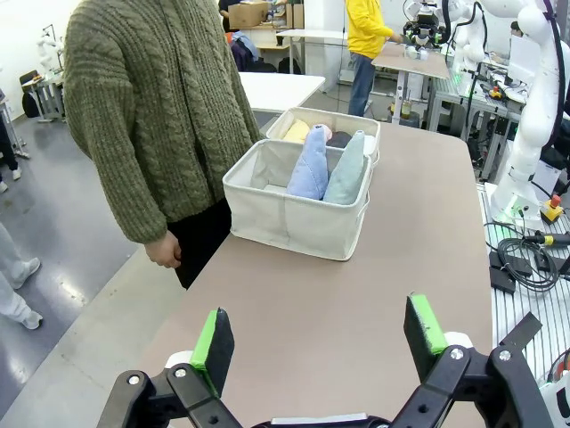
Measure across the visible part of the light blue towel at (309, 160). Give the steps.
Physical size ~ 6.4 cm
Opposite edges: (299, 157), (327, 168)
Apparent size = sqrt((327 - 299)**2 + (168 - 157)**2) = 30 px
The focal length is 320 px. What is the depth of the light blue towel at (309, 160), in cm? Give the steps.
Depth = focal length * physical size / apparent size = 320 * 6.4 / 30 = 68.3 cm
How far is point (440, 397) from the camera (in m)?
0.075
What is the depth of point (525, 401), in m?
0.064
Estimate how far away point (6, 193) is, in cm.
252.2
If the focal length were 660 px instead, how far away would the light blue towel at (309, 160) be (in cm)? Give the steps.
Depth = focal length * physical size / apparent size = 660 * 6.4 / 30 = 140.8 cm
